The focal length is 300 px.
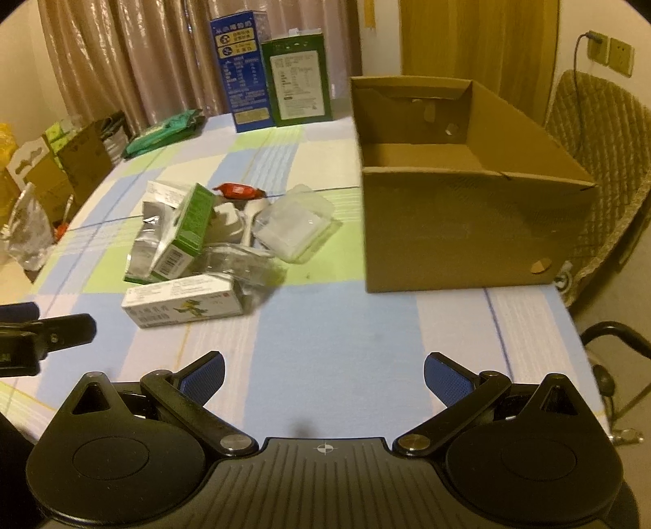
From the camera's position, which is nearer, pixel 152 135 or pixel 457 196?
pixel 457 196

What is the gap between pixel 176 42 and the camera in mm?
1054

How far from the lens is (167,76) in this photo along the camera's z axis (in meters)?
1.20

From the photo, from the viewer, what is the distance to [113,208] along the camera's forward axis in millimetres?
482

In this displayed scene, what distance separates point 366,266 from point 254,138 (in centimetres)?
45.9

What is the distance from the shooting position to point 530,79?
0.59m

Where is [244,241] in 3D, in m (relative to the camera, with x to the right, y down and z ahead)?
(-0.093, -0.047, 0.348)

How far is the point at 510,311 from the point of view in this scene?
25.3 centimetres

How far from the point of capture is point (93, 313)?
312 millimetres

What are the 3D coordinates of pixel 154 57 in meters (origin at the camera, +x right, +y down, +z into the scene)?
(-0.901, -1.190, 1.101)

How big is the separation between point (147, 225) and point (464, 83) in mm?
514

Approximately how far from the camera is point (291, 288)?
11.97 inches

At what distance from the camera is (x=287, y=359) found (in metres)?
0.25

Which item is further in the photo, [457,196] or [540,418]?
[457,196]

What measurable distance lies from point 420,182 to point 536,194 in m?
0.10

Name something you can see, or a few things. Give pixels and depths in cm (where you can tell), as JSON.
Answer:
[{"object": "open cardboard box", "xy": [464, 191], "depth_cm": 19.6}, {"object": "green-and-white box", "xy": [185, 232], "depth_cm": 26.3}, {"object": "quilted chair", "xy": [602, 163]}, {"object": "white medicine box", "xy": [183, 300], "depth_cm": 26.2}, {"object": "red wrapper", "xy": [238, 190], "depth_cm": 38.8}, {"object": "clear plastic container", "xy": [295, 226]}]

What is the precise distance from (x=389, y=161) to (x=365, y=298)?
272mm

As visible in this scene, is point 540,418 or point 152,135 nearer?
point 540,418
